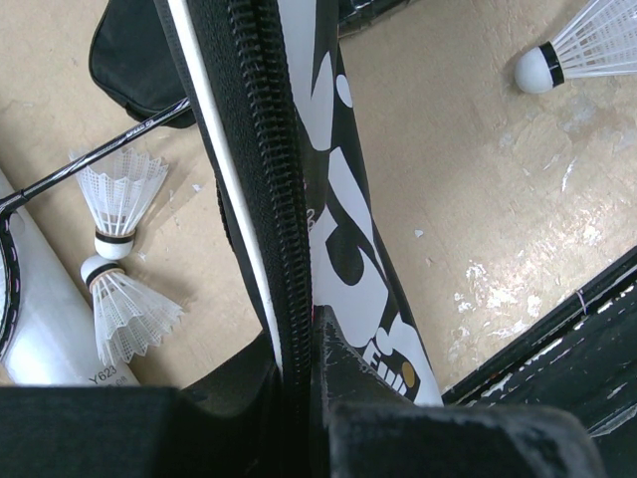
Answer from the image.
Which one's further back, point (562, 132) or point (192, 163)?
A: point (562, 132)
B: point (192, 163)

B

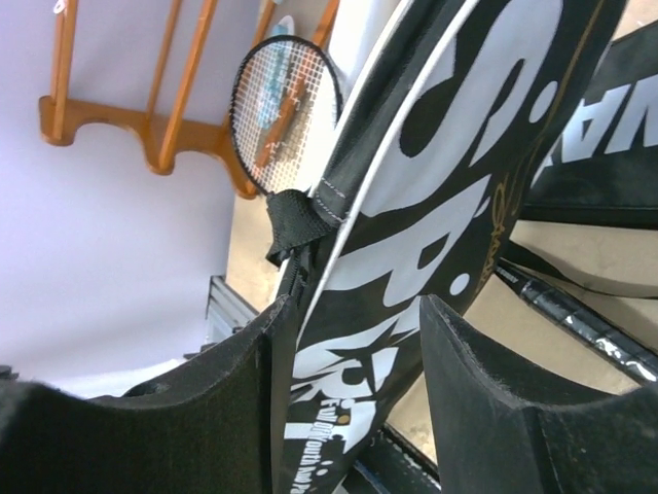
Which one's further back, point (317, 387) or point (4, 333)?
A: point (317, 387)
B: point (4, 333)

B

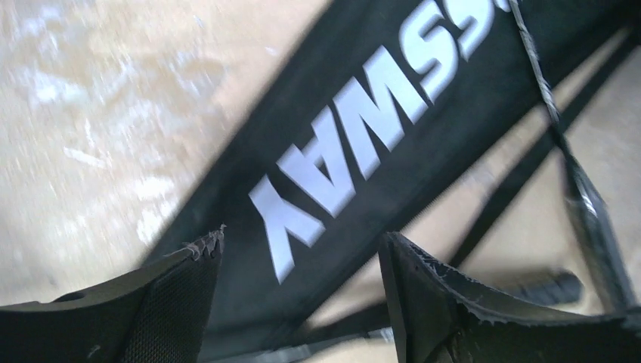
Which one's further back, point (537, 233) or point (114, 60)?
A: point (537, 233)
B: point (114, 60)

A

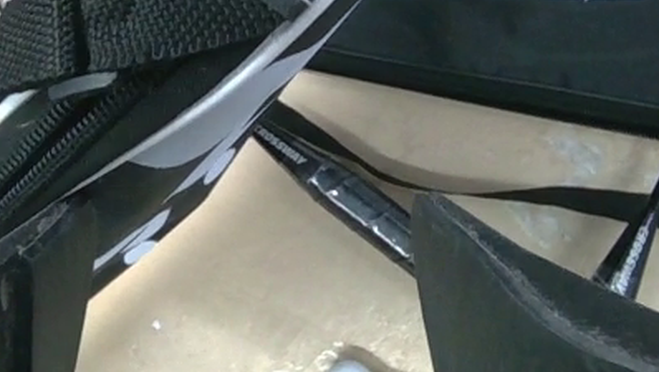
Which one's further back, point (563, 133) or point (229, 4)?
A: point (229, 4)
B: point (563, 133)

B

